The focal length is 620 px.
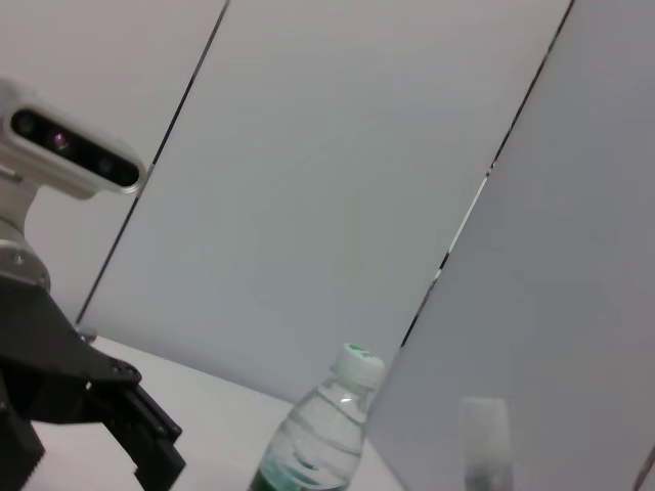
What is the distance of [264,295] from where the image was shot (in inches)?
32.15

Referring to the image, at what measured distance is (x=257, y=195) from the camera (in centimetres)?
78.9

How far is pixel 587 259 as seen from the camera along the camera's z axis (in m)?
0.641

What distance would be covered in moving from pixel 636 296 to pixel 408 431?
1.109ft

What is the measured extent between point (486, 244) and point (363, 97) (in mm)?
247

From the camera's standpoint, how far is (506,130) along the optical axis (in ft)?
2.799

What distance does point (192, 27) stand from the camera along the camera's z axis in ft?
2.403

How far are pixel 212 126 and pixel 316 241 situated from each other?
19.8 cm

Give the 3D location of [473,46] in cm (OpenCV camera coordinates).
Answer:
(18.2, -26.4, 82.0)

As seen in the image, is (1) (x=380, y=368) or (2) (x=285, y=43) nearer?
(1) (x=380, y=368)

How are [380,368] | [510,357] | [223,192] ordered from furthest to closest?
[223,192]
[510,357]
[380,368]

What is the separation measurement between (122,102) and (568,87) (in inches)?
21.31

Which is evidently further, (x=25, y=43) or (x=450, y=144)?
(x=450, y=144)

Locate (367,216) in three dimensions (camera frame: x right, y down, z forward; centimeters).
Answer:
(4.5, -4.2, 83.0)

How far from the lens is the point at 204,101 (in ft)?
2.467

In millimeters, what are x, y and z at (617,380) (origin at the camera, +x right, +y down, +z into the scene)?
(250, 117, 553)

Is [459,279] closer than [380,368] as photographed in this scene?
No

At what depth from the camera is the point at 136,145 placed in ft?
2.440

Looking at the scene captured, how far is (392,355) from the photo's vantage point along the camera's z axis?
0.877m

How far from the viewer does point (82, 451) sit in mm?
488

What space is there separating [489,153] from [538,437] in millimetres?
401

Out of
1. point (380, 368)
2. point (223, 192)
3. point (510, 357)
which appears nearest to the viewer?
point (380, 368)

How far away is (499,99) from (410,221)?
0.667 ft
